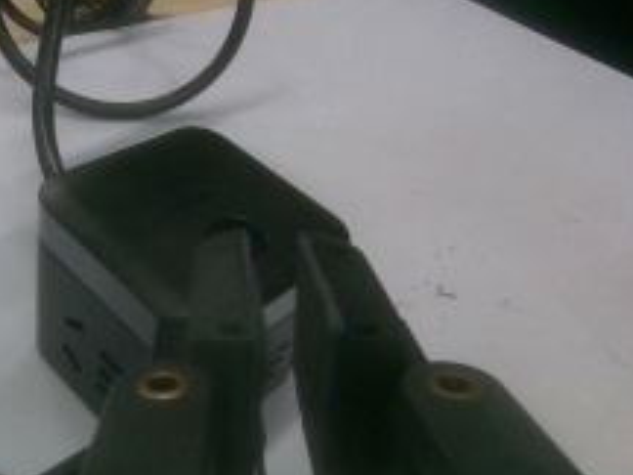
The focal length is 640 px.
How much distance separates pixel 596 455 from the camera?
0.695 feet

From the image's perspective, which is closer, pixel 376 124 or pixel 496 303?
pixel 496 303

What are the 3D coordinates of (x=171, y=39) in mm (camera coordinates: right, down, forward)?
(-79, -108, 341)

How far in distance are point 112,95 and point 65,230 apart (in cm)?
16.7

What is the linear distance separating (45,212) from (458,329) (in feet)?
0.502

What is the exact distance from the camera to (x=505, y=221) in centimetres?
30.0

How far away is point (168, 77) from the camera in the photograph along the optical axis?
309mm

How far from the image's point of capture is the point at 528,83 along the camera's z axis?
433 mm

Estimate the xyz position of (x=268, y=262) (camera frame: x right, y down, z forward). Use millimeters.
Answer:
(-11, 5, 136)

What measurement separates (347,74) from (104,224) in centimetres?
25.7

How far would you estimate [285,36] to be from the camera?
384 mm

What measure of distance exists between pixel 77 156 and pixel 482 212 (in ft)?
0.584

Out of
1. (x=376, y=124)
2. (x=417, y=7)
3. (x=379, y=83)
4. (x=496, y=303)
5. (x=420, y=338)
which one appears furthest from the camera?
(x=417, y=7)

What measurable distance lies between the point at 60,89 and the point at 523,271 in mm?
205

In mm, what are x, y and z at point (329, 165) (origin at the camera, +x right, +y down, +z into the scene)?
(5, -32, 292)

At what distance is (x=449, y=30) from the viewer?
18.43 inches

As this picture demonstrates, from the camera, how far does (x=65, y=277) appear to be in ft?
0.469

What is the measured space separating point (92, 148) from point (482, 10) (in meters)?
0.373

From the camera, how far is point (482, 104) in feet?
1.278

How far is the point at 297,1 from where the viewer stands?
1.417ft

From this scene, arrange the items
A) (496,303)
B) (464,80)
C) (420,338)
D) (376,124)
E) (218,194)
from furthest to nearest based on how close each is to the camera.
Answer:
(464,80), (376,124), (496,303), (420,338), (218,194)

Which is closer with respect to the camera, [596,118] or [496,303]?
[496,303]

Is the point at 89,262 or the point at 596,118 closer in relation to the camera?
the point at 89,262
